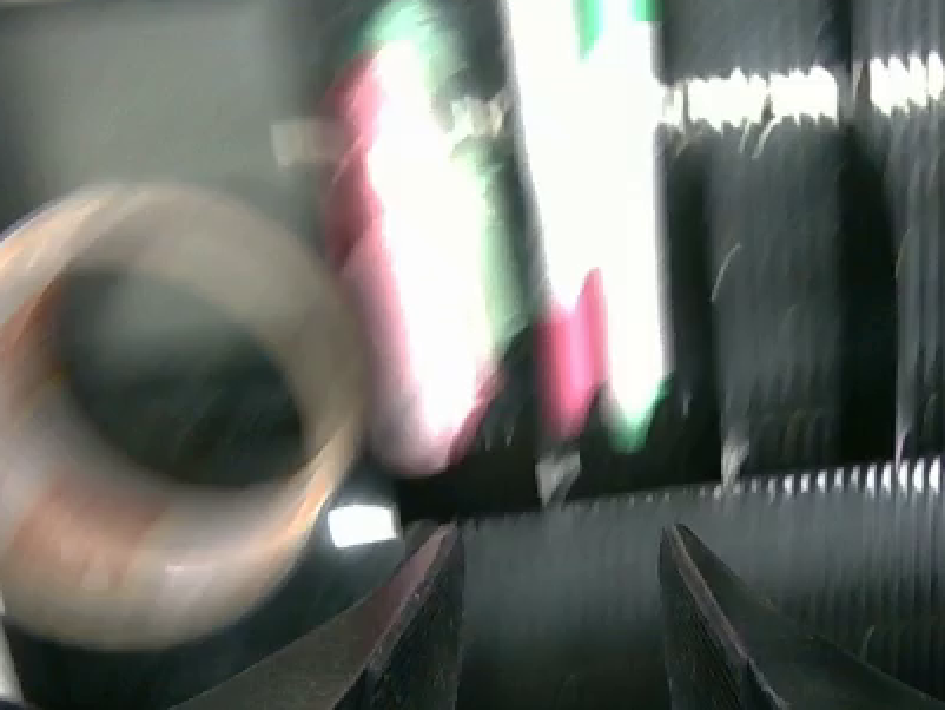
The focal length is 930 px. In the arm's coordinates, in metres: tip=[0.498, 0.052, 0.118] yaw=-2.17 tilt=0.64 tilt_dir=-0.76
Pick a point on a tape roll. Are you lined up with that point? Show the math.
Tape roll: at (114, 557)
Spot straight below the gripper: (522, 391)
Gap right in the picture ≈ -0.093 m
Gap up in the picture ≈ -0.026 m
Picture right, in the arm's axes = (cos(yaw), sin(yaw)) = (cos(-2.17), sin(-2.17)) = (-0.564, -0.826)
Picture up, in the arm's axes = (-sin(yaw), cos(yaw)) = (0.826, -0.564)
Move = gap right * picture right + gap up * picture up = -0.093 * (-0.564, -0.826) + (-0.026) * (0.826, -0.564) = (0.031, 0.091) m
New position = tip + move = (0.498, 0.052) + (0.031, 0.091) = (0.529, 0.143) m
Length of the move = sqrt(0.031^2 + 0.091^2) = 0.096 m
Lined up (within 0.02 m)? 0.096 >= 0.02, so no
